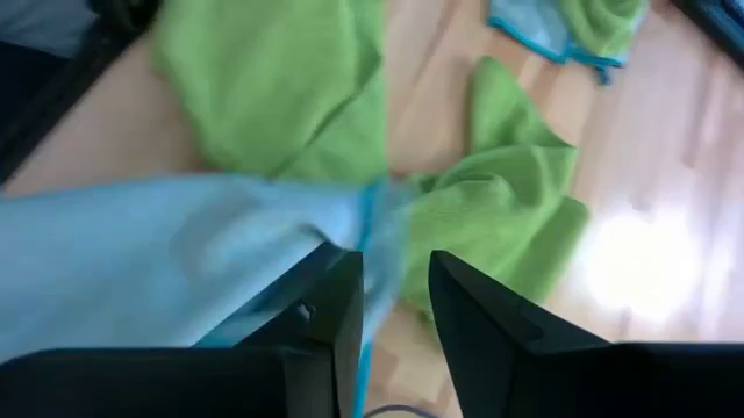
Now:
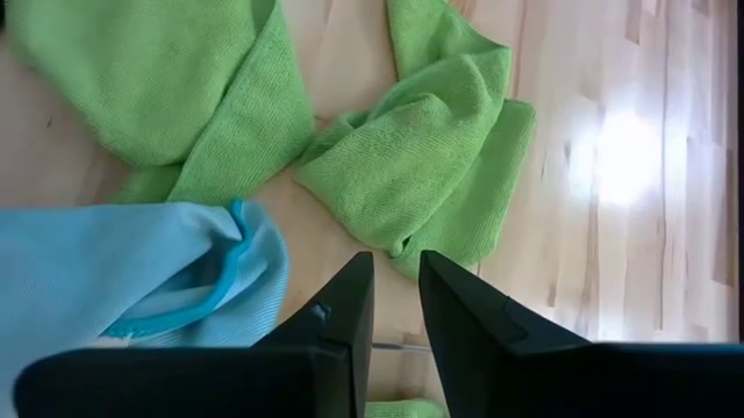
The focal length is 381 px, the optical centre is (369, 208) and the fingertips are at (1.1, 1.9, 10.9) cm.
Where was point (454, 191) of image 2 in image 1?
[501, 271]
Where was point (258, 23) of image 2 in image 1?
[361, 78]
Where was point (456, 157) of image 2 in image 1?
[510, 239]
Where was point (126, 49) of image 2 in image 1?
[246, 76]
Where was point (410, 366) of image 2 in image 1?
out of view
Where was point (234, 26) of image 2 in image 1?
[340, 77]
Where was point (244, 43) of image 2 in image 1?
[344, 93]
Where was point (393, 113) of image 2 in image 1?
[462, 185]
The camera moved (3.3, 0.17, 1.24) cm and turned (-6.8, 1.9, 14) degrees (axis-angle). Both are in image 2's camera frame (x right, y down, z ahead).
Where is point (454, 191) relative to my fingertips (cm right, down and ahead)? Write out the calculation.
Match in image 1: (501, 271)
Lens distortion: small
With the camera's turn undone = (501, 271) rotated by (6.8, -1.9, -14) degrees = (492, 194)
Shift in x = 492 - 454 = 38 px
Pixels from centre = 492 - 369 = 123 px
Depth = (focal length * move right - pixels from centre * move ahead) / shift = (381 * 3.3 - 123 * 1.24) / 38 = (1257.3 - 152.52) / 38 = 1104.78 / 38 = 29.1 cm
Right of the camera = (x - centre x) * depth / focal length = (454 - 369) * 29.1 / 381 = 6.5 cm
Down from the camera = (y - centre y) * depth / focal length = (191 - 208) * 29.1 / 381 = -1.3 cm
Offset = (right, down, depth) - fingertips = (6.5, -1.3, 29.1) - (1.1, 1.9, 10.9) = (5.4, -3.2, 18.2) cm
Between the fingers? no
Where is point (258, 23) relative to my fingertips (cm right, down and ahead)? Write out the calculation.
Match in image 1: (361, 78)
Lens distortion: small
With the camera's turn undone = (361, 78) rotated by (6.8, -1.9, -14) degrees = (309, 33)
Shift in x = 309 - 258 = 51 px
Pixels from centre = 309 - 369 = -60 px
Depth = (focal length * move right - pixels from centre * move ahead) / shift = (381 * 3.3 - (-60) * 1.24) / 51 = (1257.3 - (-74.4)) / 51 = 1331.7 / 51 = 26.1 cm
Right of the camera: about -7.7 cm
Down from the camera: about -12.8 cm
Offset = (right, down, depth) - fingertips = (-7.7, -12.8, 26.1) - (1.1, 1.9, 10.9) = (-8.8, -14.7, 15.2) cm
Between the fingers? no
